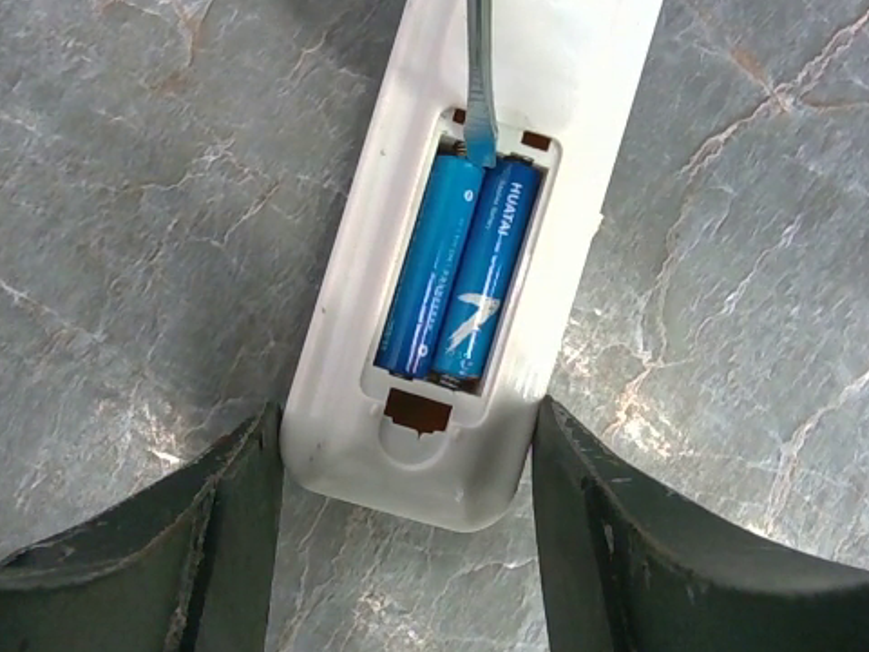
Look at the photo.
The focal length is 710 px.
To slide the batteries horizontally in the image until it touches the remote control, which way does the batteries move, right or left?
right

Were the photo reflected across its vertical midline, where would the remote control end up, right or left?
left

